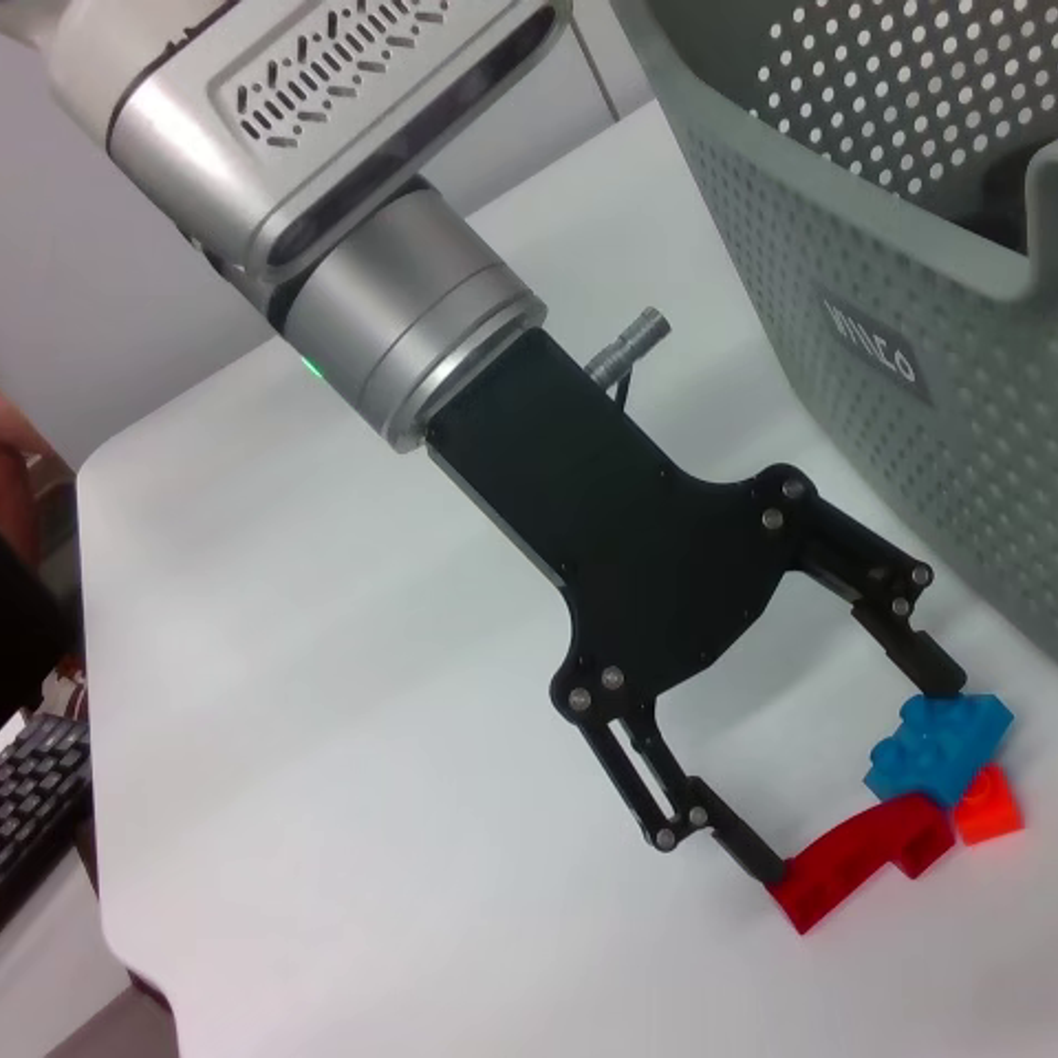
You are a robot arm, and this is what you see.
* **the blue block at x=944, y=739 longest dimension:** 3.3 centimeters
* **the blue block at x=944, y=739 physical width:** 2.3 centimeters
